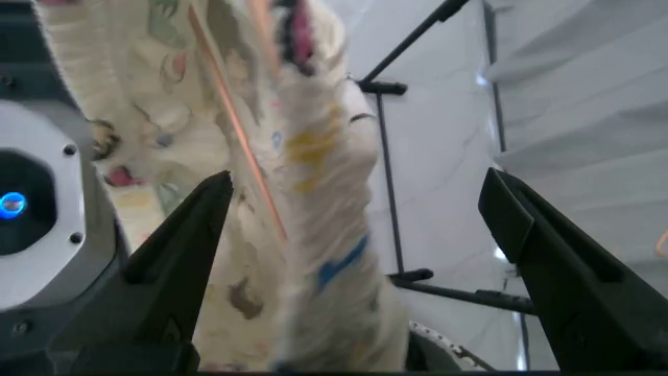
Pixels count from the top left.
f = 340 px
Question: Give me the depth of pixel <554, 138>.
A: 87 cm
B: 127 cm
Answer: B

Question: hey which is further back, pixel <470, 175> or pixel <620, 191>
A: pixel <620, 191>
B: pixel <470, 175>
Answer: B

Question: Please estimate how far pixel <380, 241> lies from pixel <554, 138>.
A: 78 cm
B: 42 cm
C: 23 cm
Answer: A

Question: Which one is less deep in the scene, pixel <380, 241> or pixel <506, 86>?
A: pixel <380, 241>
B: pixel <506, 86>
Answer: A

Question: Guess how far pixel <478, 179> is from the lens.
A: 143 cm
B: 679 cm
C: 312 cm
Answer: A

